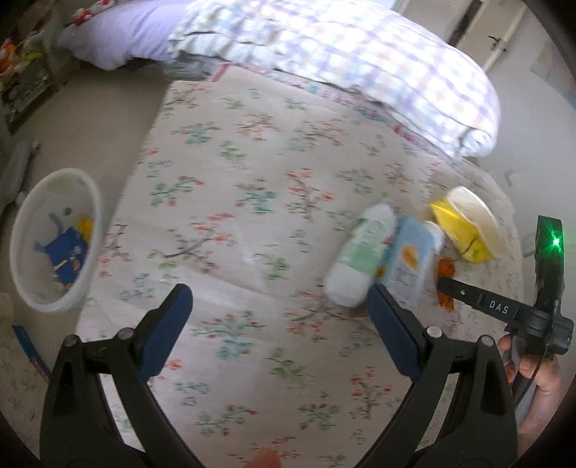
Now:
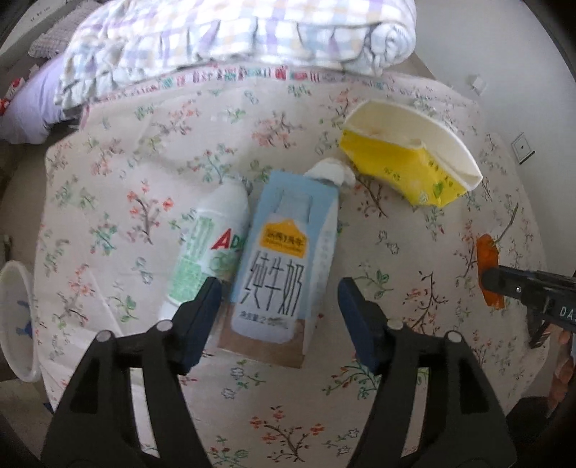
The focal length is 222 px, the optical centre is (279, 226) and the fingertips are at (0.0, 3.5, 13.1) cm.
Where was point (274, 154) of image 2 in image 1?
[395, 193]
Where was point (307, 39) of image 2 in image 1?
[429, 116]
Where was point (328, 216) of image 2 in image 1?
[429, 252]
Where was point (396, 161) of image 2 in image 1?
[460, 228]
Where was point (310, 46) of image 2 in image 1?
[428, 122]
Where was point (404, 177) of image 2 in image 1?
[462, 239]
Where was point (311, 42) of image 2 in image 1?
[430, 119]
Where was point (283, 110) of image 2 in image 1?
[400, 162]
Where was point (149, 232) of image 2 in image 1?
[311, 212]
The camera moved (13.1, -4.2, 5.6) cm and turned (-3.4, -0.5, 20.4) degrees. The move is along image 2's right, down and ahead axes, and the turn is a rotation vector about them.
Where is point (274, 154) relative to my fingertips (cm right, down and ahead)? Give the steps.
Match in image 1: (395, 193)
Lens distortion: too large to triangulate
Depth ≈ 19.7 cm
Right of the camera ≈ -0.4 cm
Down from the camera ≈ -6.6 cm
Offset = (right, down, depth) - fingertips = (-0.4, -6.6, 19.7) - (0.0, 3.5, 13.1) = (-0.4, -10.1, 6.6) cm
Is that point where the fingertips would close? no
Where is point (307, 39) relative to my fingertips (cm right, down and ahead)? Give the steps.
Match in image 1: (429, 116)
Lens distortion: too large to triangulate
Depth ≈ 19.4 cm
Right of the camera ≈ 3.5 cm
Down from the camera ≈ -22.6 cm
Offset = (right, down, depth) - fingertips = (3.5, -22.6, 19.4) - (0.0, 3.5, 13.1) = (3.5, -26.1, 6.3) cm
Is that point where the fingertips would close? no
